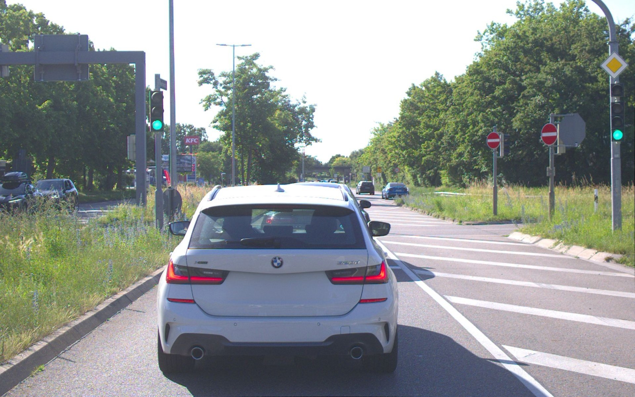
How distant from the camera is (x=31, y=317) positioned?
1004cm

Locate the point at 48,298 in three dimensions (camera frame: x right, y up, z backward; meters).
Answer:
(-2.69, -1.04, -11.38)

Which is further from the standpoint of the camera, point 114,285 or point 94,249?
point 94,249

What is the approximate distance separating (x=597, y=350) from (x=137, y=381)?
13.9ft

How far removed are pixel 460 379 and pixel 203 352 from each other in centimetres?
214

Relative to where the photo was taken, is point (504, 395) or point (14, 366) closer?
point (504, 395)

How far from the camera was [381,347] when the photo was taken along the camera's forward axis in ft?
25.2

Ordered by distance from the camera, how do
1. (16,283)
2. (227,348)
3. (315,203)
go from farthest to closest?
(16,283) → (315,203) → (227,348)

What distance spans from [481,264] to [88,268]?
826 cm

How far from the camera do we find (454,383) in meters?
8.51

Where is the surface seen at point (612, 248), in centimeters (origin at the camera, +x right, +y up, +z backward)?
(577, -105, -2200)

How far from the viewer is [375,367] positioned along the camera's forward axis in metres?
8.39

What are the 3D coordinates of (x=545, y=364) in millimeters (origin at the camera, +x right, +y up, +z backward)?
(1906, -1399, -9403)

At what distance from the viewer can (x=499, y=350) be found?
33.1ft

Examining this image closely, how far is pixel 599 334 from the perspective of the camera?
445 inches

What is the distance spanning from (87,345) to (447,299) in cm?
543

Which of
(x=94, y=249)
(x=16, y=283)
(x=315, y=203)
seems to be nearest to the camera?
(x=315, y=203)

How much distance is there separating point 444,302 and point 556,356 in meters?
4.07

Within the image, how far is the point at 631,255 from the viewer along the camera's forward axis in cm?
2094

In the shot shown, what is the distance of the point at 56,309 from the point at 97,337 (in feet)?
1.54

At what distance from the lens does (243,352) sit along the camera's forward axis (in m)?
7.58

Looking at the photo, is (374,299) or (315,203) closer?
(374,299)

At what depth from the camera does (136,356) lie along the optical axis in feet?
31.5
